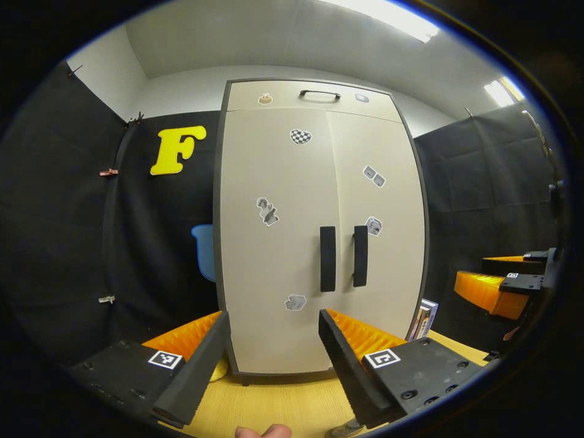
Would the handle at (320, 94) be more than 33 centimetres from the camera in this shot? Reply YES or NO.
YES.
How far off is the box at (423, 319) from whoever took this picture? Report lengths in centimeters. No need to be exact.
52
Range to pixel (321, 190)? Report lengths in centimeters. No need to be exact.
45
Using depth, how far is the handle at (320, 94) from pixel (393, 137)? Report lengths in centimeters. No need to be exact.
27
How much more distant than pixel (370, 95) is pixel (153, 261)? Report lengths in centimeters. No need to be exact.
30
